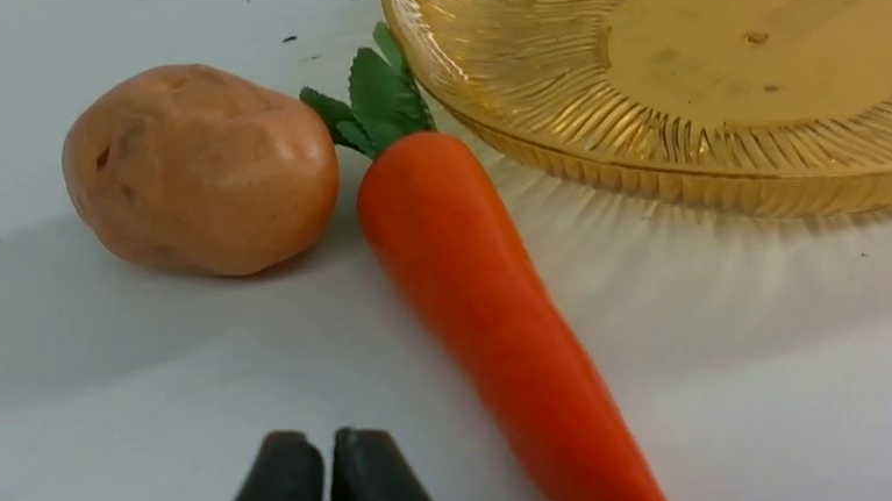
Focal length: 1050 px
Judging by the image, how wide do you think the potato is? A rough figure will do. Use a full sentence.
Side to side, the width of the potato is about 0.09 m.
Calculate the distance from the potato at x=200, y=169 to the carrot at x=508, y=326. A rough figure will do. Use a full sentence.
The distance from the potato to the carrot is 0.10 m.
